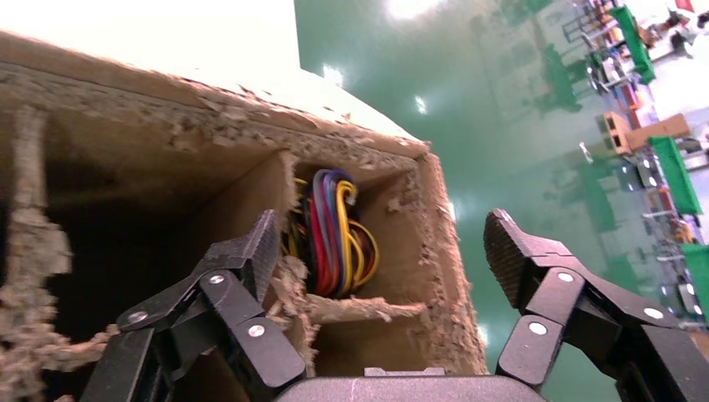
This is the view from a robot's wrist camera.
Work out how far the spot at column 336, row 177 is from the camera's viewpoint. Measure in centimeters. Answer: 19.7 cm.
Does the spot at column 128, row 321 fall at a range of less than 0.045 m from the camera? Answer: No.
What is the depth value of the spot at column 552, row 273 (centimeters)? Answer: 10.5 cm.
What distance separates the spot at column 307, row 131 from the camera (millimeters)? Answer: 176 mm.
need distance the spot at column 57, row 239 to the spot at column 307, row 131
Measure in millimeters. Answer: 105 mm.
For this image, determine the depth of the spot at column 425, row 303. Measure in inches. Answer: 8.7 in.
